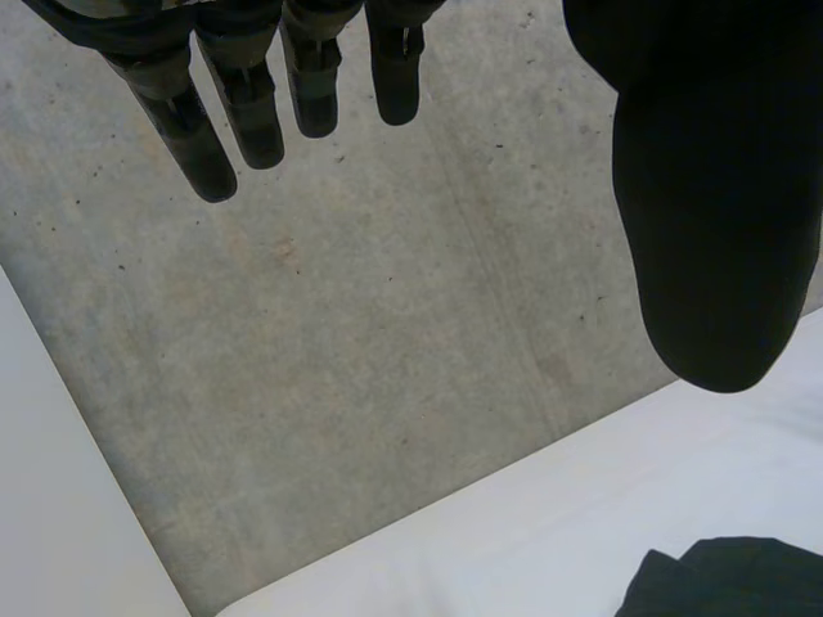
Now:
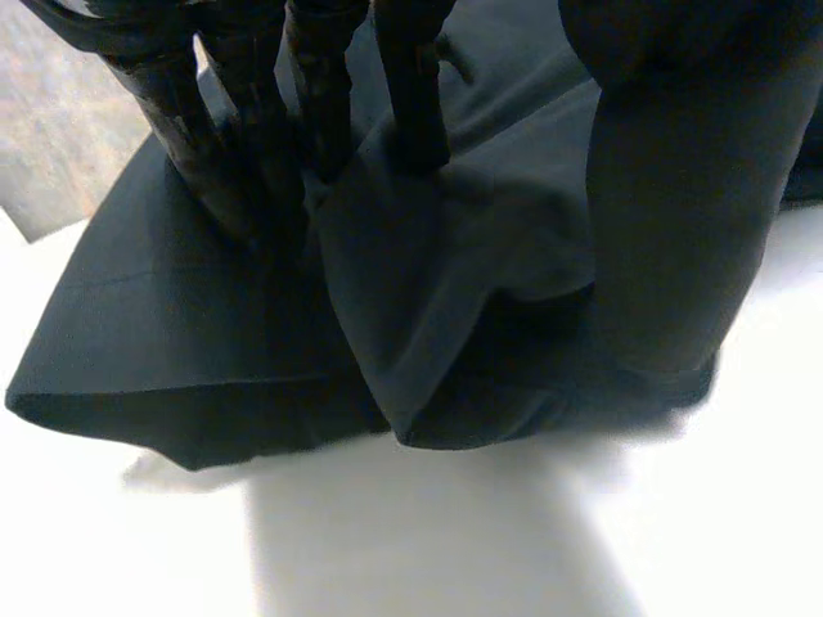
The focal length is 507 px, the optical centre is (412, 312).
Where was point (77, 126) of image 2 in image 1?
[251, 510]
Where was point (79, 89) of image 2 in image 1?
[256, 480]
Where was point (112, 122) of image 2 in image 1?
[280, 503]
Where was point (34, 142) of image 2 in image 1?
[213, 529]
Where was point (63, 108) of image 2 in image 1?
[241, 497]
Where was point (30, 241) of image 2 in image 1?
out of view
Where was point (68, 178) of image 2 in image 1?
[238, 556]
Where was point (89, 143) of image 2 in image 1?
[259, 523]
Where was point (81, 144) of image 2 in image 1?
[252, 525]
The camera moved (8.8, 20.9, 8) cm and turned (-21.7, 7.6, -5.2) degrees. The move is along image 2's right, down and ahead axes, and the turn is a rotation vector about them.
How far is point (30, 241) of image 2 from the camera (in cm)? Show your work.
In image 1: out of view, so can't triangulate
Depth ≈ 64.4 cm
